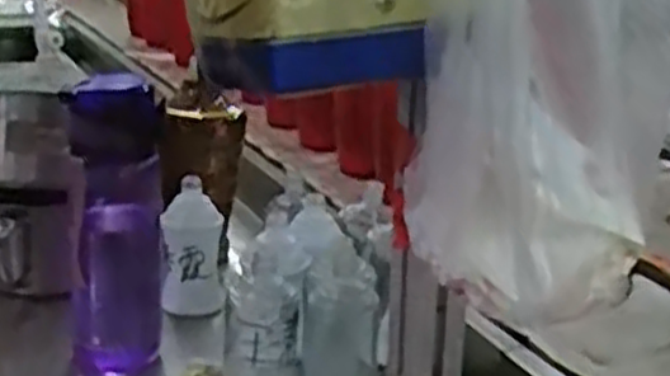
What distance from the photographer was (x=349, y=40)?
53.5 centimetres

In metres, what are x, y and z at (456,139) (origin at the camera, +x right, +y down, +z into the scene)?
(0.066, -0.026, 0.532)

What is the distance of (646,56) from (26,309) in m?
0.56

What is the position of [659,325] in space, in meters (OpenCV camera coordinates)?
(0.266, 0.113, 0.805)

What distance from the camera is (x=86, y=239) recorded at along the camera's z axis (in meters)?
0.70

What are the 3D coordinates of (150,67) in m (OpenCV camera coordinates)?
(-0.314, -0.204, 1.642)

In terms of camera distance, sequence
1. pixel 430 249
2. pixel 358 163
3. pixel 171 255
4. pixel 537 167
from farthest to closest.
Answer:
pixel 358 163 → pixel 171 255 → pixel 430 249 → pixel 537 167

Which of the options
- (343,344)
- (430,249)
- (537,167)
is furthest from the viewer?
(343,344)

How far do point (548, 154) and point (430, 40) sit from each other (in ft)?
0.30

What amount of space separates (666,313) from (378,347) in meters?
0.28

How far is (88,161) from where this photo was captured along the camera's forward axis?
0.68 metres

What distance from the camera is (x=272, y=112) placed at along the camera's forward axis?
132.1 cm

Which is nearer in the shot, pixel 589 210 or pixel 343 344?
pixel 589 210

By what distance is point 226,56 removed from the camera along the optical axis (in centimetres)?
57.4

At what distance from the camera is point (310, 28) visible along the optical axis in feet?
1.69

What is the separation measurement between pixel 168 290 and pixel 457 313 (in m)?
0.27

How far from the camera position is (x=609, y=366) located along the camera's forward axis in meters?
0.73

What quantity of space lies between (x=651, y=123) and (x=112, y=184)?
0.37 metres

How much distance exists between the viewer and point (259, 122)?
4.307ft

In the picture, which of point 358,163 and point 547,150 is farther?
point 358,163

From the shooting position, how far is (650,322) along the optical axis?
810 millimetres

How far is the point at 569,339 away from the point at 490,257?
28.5cm
